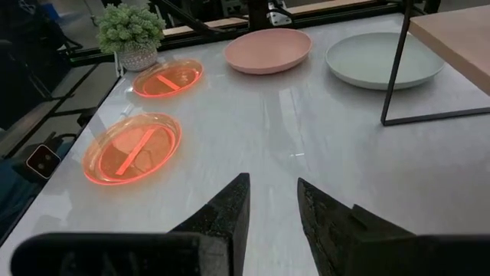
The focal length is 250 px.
Which of the plate at (132, 149) and the shelf board at (453, 31) is closer to the fingertips of the robot arm?
A. the shelf board B. the plate
A
